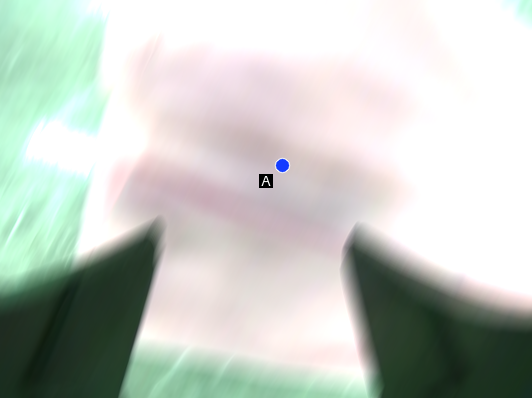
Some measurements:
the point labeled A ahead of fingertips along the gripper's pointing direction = 45 mm
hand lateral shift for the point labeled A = Right: 15 mm
